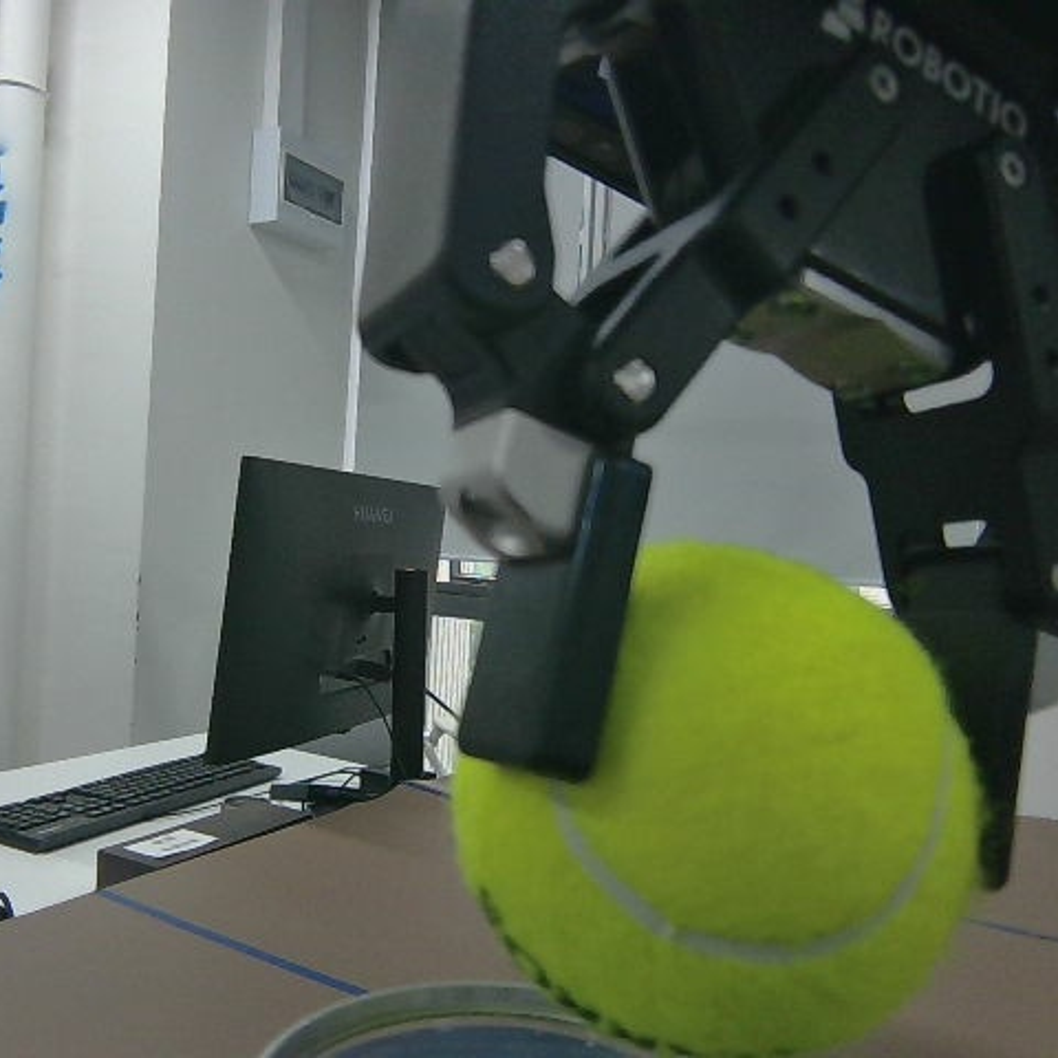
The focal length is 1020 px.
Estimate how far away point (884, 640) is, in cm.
11.2
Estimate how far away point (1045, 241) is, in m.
0.145
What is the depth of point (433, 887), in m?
0.808
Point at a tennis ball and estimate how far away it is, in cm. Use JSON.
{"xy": [757, 876], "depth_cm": 10.8}
